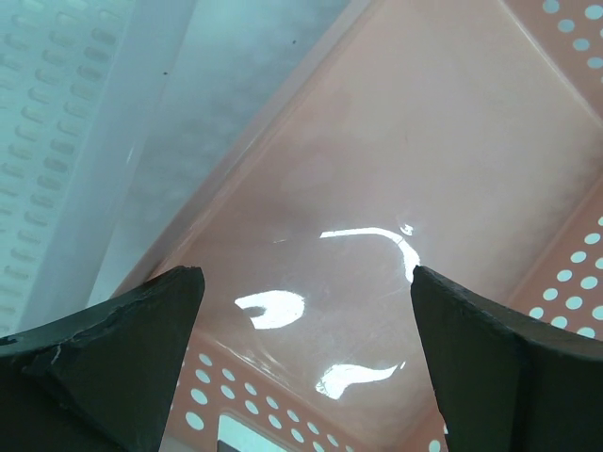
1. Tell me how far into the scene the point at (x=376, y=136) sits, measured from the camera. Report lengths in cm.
21.1 centimetres.
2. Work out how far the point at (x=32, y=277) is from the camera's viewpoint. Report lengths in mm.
182 millimetres.
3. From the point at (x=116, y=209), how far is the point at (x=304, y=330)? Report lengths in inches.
4.6 inches.
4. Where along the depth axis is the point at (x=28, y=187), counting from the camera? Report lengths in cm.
17.7 centimetres.
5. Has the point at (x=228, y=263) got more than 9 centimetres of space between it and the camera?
Yes.
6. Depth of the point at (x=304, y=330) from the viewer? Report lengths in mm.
208 millimetres.
